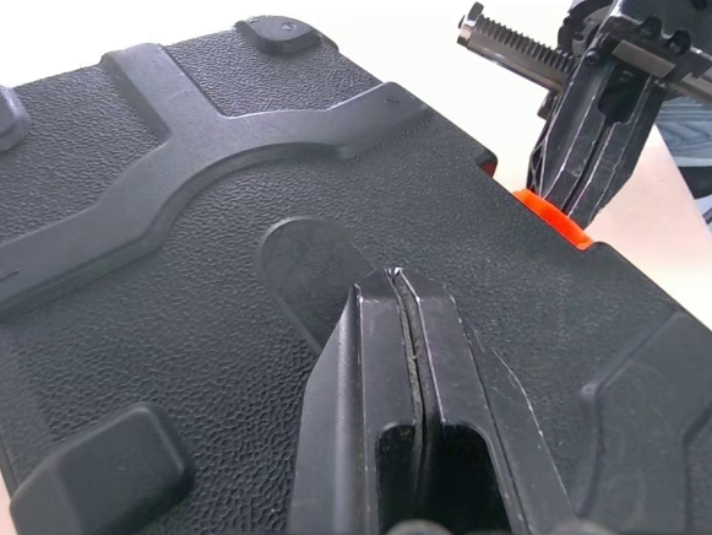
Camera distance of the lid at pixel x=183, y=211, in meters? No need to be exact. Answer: 0.11 meters.
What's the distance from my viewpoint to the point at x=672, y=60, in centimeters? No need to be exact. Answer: 14 centimeters.
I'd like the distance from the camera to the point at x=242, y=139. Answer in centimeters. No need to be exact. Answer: 13 centimeters.
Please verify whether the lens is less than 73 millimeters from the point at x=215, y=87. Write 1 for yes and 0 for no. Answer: 0
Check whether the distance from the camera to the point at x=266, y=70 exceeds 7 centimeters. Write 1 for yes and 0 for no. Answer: 1
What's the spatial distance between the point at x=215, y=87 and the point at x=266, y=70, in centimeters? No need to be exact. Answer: 2 centimeters.
